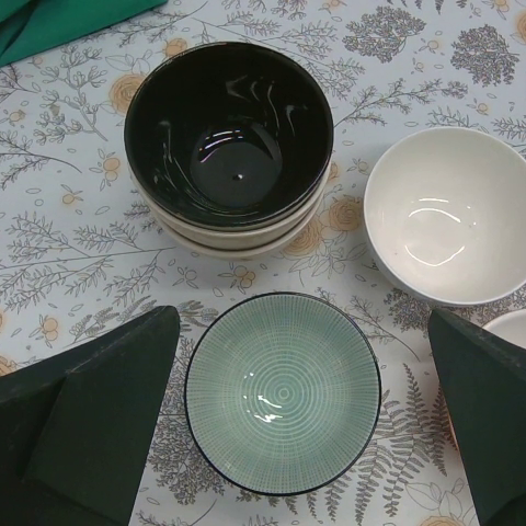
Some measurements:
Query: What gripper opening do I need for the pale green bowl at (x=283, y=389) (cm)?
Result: It's about 11.0 cm across.
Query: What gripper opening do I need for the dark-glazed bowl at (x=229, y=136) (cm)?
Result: It's about 11.1 cm across.
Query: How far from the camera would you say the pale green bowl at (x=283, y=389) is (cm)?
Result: Looks like 29.5 cm.
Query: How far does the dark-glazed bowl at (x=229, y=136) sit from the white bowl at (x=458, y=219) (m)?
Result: Looks like 0.171 m.
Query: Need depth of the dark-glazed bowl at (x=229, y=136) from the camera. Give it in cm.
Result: I'd say 27.2 cm.
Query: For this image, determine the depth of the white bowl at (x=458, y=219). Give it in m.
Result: Close to 0.311 m.
